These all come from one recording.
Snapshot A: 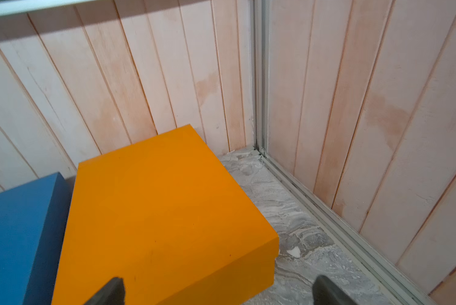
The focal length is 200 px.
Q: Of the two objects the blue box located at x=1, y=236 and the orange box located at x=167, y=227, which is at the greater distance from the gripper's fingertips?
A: the blue box
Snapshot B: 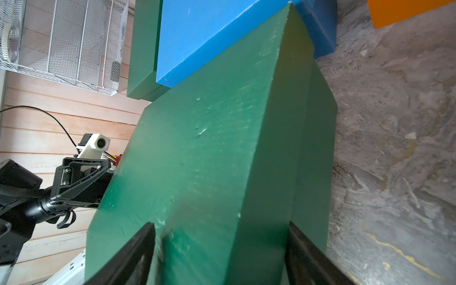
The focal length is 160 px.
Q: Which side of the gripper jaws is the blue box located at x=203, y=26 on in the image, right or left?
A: left
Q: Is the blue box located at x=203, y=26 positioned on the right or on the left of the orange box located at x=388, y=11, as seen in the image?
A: left
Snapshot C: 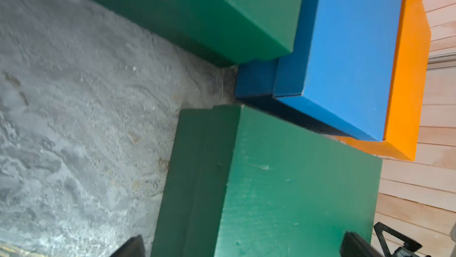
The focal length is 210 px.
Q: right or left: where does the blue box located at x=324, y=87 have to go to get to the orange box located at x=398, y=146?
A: right
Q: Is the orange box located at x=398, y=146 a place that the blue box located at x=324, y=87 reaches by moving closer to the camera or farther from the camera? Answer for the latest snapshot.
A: farther
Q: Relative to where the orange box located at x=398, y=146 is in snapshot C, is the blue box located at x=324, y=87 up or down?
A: up
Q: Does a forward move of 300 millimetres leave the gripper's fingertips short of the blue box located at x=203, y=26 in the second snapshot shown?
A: no
